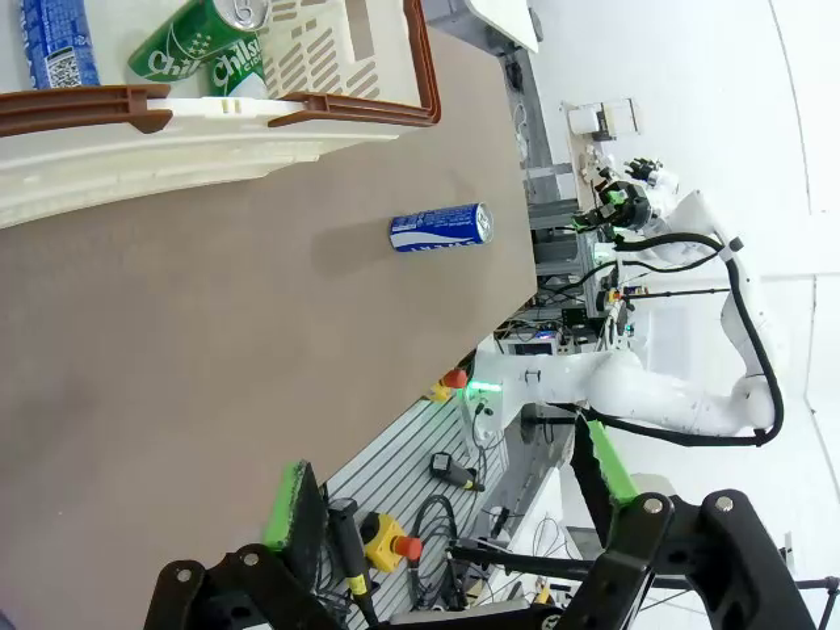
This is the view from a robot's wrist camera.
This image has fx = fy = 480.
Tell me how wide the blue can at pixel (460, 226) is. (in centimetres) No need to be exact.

around 5 cm

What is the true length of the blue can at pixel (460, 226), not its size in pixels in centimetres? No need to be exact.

around 13 cm

